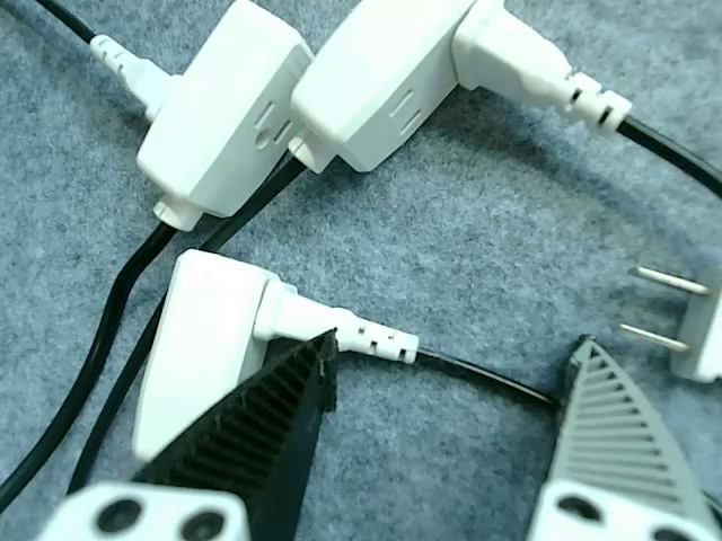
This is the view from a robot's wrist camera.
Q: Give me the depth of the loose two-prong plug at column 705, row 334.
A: From the lens, the loose two-prong plug at column 705, row 334 is about 12.3 centimeters away.
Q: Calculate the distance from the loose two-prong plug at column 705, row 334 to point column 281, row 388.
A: A string stretched from the loose two-prong plug at column 705, row 334 to point column 281, row 388 would measure 10.1 centimeters.
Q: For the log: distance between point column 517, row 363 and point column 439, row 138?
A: A string stretched from point column 517, row 363 to point column 439, row 138 would measure 7.0 centimeters.
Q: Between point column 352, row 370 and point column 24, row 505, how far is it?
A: Measured in 3D, the distance from point column 24, row 505 to point column 352, row 370 is 13.5 centimeters.
